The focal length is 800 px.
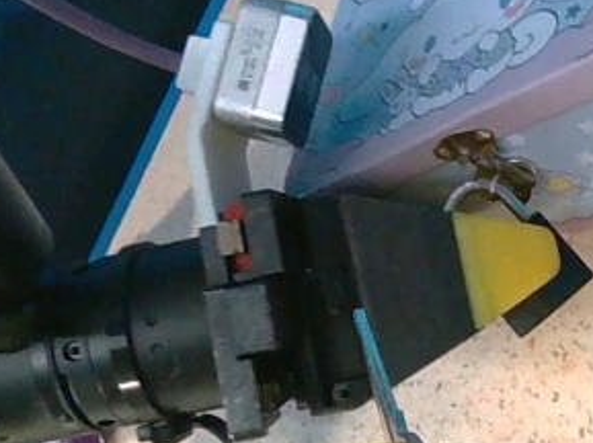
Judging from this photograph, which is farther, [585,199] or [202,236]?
[585,199]

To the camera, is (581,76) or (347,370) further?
(347,370)

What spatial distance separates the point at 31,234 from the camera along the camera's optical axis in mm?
242

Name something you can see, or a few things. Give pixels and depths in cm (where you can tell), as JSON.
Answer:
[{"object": "tiny slim silvery key", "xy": [384, 388]}, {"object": "tiny padlock", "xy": [472, 183], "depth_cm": 25.1}]

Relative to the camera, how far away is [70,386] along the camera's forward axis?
9.84 inches

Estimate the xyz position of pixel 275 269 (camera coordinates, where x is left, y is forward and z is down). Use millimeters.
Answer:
(5, 226, 13)

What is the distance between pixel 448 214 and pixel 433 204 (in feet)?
0.171

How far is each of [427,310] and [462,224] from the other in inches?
1.07

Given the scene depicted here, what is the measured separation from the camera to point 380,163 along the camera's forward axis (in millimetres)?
275

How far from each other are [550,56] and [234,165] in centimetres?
10.4

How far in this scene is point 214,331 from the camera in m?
0.225

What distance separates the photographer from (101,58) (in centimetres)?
79.4

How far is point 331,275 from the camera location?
245mm

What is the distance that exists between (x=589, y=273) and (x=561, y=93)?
0.066 meters

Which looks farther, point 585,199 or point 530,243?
point 585,199

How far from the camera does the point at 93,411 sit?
0.252 meters

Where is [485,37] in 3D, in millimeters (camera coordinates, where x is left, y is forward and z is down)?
(-61, 251, -59)

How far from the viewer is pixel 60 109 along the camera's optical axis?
780mm
